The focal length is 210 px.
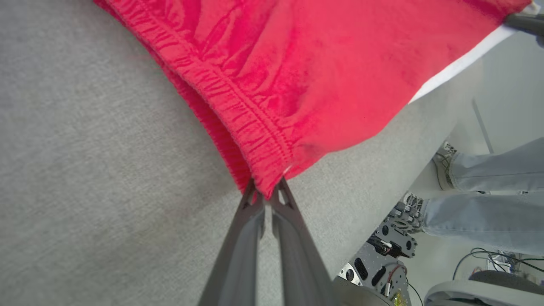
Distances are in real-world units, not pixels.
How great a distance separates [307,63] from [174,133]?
0.100 meters

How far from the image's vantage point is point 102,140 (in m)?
0.117

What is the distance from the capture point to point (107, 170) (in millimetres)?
117

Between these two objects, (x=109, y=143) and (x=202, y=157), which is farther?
(x=202, y=157)

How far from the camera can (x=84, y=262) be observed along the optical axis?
10.9 cm

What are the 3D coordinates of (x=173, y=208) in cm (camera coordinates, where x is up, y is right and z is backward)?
(-3.0, -6.3, -13.3)

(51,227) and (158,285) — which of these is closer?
(51,227)

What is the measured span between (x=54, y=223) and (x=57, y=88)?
0.073 metres

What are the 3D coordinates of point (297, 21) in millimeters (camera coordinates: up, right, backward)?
(98, 18, -143)

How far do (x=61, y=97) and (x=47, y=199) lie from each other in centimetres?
5.6

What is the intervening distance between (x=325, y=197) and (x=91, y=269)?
0.535 feet

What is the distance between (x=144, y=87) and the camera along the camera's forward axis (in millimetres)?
130

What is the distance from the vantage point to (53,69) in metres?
0.109

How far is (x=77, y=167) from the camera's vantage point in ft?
0.361

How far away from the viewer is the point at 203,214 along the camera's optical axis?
5.62 inches

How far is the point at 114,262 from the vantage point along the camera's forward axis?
0.116 m

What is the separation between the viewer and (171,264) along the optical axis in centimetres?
13.1

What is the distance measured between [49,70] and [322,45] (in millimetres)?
167

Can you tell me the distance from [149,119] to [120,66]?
1.43 inches

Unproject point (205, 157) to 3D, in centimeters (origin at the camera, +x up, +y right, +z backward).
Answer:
(0.3, -4.6, -14.6)
